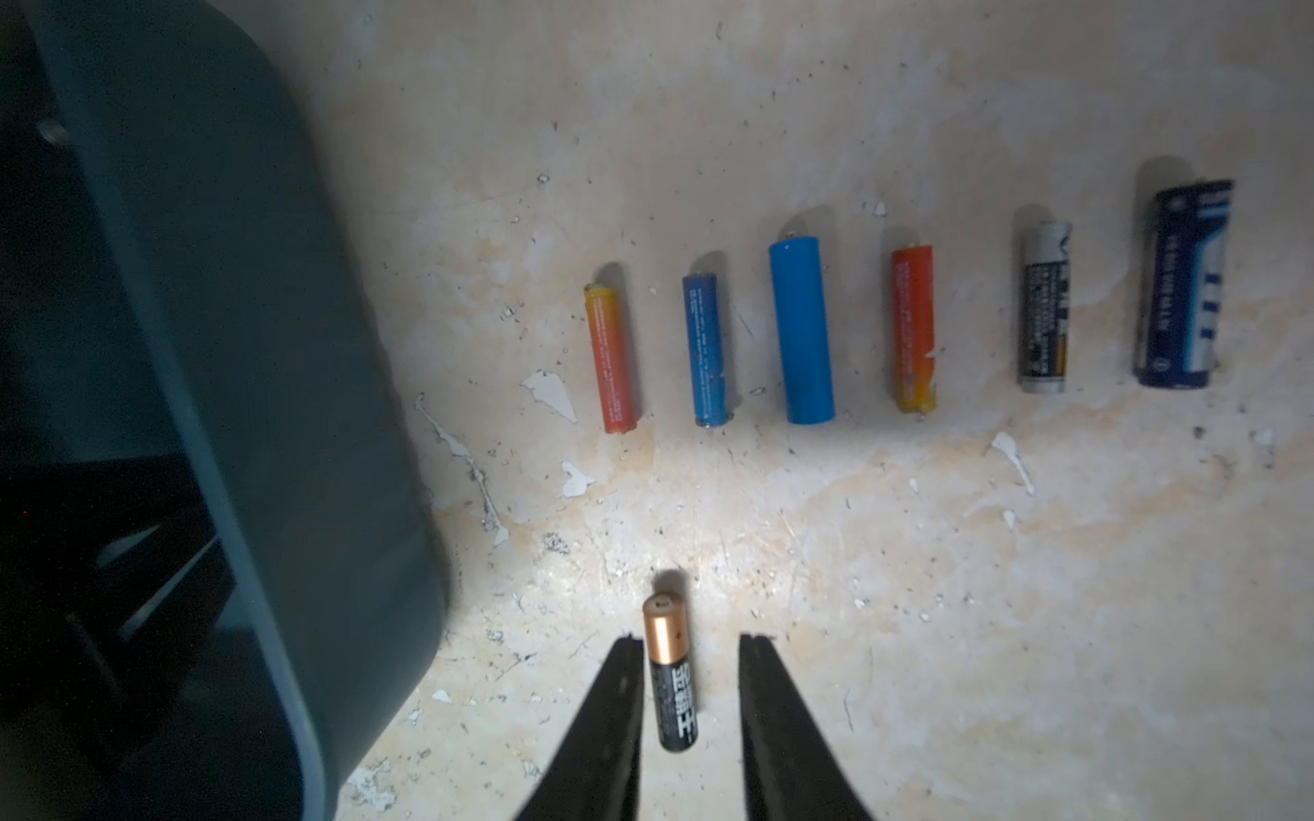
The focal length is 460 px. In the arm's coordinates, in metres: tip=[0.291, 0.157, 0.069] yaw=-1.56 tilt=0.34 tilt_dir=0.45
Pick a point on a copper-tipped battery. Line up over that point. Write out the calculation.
Copper-tipped battery: at (664, 608)
Going straight down, the gripper lands at: (699, 536)
Gap right in the image ≈ -0.011 m
Gap up in the image ≈ -0.020 m
Image right, in the arm's axes = (cos(yaw), sin(yaw)) = (cos(-1.56), sin(-1.56)) = (0.011, -1.000)
Image up, in the arm's axes = (-sin(yaw), cos(yaw)) = (1.000, 0.011)
Move = gap right × image right + gap up × image up = -0.011 × (0.011, -1.000) + (-0.020) × (1.000, 0.011) = (-0.020, 0.011) m
Target = tip + move = (0.291, 0.157) + (-0.020, 0.011) = (0.271, 0.168) m
Distance to move = √((-0.020)² + 0.011²) = 0.023 m
Already lined up (within 0.02 m)? 0.023 ≥ 0.02, so no
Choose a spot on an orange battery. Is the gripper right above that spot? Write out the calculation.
Orange battery: at (599, 297)
Going straight down, the gripper lands at: (699, 536)
Gap right in the image ≈ -0.029 m
Gap up in the image ≈ 0.072 m
Image right, in the arm's axes = (cos(yaw), sin(yaw)) = (cos(-1.56), sin(-1.56)) = (0.011, -1.000)
Image up, in the arm's axes = (-sin(yaw), cos(yaw)) = (1.000, 0.011)
Move = gap right × image right + gap up × image up = -0.029 × (0.011, -1.000) + 0.072 × (1.000, 0.011) = (0.072, 0.030) m
Target = tip + move = (0.291, 0.157) + (0.072, 0.030) = (0.363, 0.187) m
Distance to move = √(0.072² + 0.030²) = 0.078 m
Lined up (within 0.02 m)? 0.078 ≥ 0.02, so no
